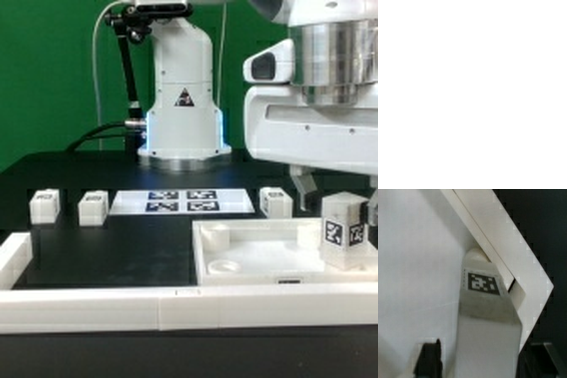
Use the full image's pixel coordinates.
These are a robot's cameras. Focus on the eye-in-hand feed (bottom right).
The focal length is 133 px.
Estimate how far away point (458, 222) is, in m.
0.143
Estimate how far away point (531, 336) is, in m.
0.171
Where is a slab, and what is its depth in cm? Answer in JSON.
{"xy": [412, 265], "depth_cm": 14.9}
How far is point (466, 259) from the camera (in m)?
0.122
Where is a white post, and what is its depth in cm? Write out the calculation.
Position in the image: (486, 328)
Edges: (459, 312), (519, 319)
Size in the image = √((519 − 459)² + (319 − 312)²) = 60 px
True size ≈ 2.9 cm
Distance from the camera = focal length × true size / size in the image = 133 × 2.9 / 60 = 6.4 cm
